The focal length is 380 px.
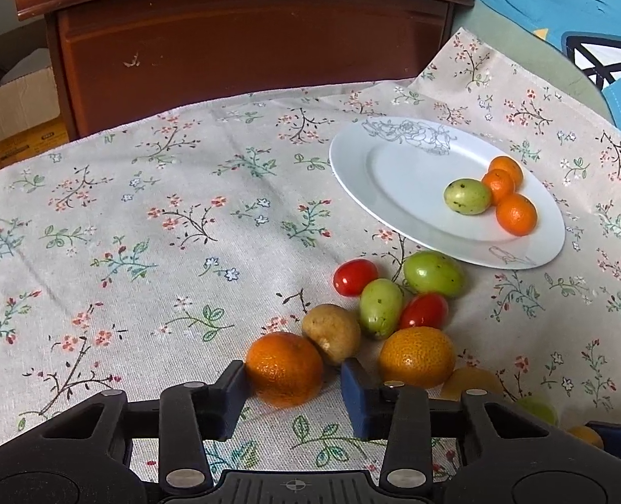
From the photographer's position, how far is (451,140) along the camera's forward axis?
0.343 metres

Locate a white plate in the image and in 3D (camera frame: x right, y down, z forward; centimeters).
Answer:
[397,182], at (6.7, -5.4, 28.3)

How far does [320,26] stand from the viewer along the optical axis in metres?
0.340

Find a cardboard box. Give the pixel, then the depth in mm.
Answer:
[18, 116], 334 mm

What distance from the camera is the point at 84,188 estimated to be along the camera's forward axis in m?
0.254

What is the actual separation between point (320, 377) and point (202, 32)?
0.307m

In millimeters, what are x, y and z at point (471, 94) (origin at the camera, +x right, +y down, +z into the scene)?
(202, -200, 413)

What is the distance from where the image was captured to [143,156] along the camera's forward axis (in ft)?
0.939

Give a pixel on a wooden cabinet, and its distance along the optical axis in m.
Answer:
[246,40], 0.318 m

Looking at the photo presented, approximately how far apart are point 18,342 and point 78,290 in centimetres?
4.8

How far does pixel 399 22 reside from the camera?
0.373 m

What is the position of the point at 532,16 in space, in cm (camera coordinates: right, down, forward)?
(24.8, -26.7, 30.6)

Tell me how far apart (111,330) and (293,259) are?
0.108 meters

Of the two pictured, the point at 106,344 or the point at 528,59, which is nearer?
the point at 106,344

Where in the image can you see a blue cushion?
(600, 40)

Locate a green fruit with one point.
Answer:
(468, 197)

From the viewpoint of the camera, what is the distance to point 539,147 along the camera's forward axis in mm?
357

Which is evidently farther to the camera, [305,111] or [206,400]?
[305,111]

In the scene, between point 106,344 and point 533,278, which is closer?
point 106,344

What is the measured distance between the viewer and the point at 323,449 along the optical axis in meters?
0.142

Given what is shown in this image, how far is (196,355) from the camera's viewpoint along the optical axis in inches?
6.65

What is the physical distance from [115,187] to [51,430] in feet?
0.754
